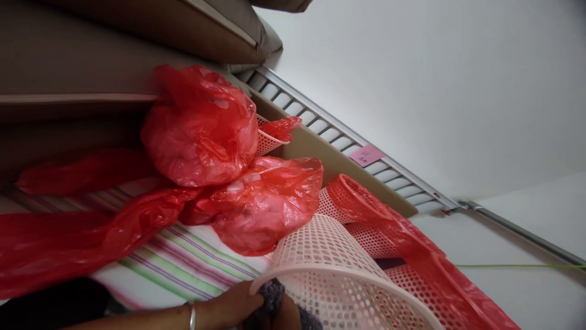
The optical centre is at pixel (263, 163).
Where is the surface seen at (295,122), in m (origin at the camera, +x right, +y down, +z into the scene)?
(0.113, -0.191, 0.507)

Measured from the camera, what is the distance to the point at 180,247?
311 mm

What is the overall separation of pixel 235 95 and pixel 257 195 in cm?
28.7

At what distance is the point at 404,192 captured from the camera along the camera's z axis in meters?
1.030

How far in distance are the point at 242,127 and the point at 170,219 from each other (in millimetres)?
268

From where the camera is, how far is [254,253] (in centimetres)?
39.5

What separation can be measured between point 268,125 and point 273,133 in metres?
0.047

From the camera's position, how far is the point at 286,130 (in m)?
0.511

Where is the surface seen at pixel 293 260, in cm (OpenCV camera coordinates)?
(5.5, 23.5, 26.3)

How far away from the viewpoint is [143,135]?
0.288 m

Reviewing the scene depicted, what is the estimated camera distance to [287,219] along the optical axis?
0.361 m

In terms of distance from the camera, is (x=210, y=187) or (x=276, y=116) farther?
(x=276, y=116)

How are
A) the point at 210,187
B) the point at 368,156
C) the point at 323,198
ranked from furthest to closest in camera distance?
the point at 368,156
the point at 323,198
the point at 210,187

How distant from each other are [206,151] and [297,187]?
26.6cm

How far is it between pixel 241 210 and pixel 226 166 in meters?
0.147

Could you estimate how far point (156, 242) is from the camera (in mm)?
296

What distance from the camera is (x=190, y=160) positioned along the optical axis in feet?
1.007

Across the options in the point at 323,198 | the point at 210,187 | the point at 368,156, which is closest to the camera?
the point at 210,187

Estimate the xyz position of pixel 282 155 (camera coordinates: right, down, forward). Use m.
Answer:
(0.106, -0.065, 0.815)

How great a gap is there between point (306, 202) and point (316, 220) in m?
0.093

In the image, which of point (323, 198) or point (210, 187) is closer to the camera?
point (210, 187)

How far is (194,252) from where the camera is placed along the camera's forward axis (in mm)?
319
